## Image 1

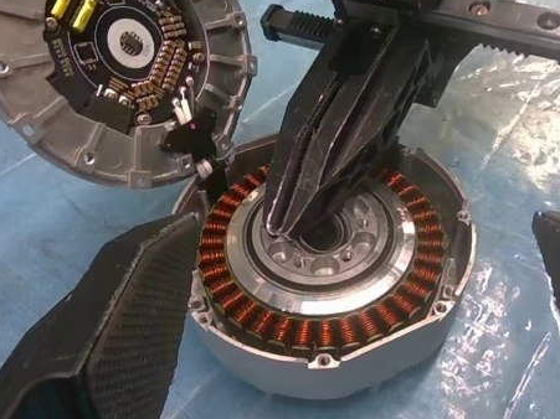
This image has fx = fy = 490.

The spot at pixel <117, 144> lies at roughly 0.15 metres from the camera.
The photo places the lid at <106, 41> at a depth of 0.15 metres.
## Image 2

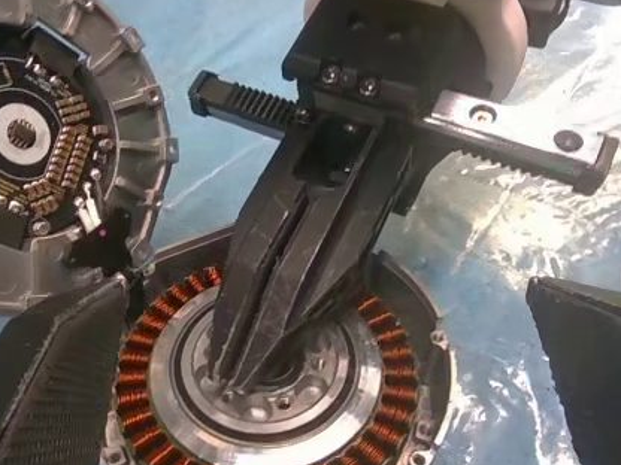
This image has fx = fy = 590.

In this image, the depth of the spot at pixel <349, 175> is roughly 0.14 metres.
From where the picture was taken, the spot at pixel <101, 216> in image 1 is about 0.20 metres away.
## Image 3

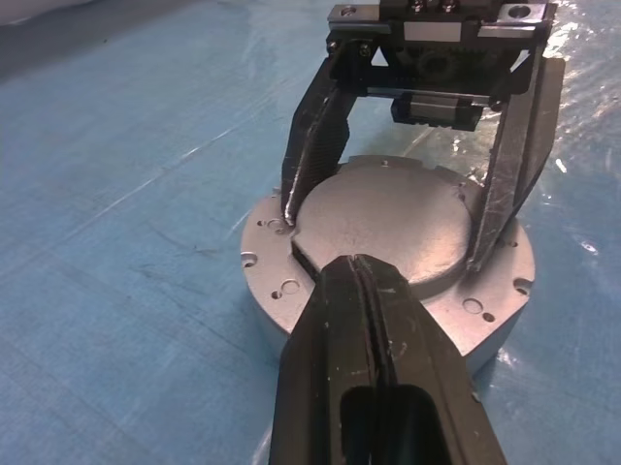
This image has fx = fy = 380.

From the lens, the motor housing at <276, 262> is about 0.12 metres away.
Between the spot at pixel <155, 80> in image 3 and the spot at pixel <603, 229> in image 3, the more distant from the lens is the spot at pixel <155, 80> in image 3.
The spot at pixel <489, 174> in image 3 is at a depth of 0.11 metres.
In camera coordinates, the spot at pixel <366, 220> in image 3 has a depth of 0.12 metres.
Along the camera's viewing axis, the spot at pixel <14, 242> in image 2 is 0.14 metres out.
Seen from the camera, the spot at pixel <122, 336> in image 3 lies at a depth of 0.15 metres.
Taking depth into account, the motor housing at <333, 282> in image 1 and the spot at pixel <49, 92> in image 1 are 0.10 metres apart.
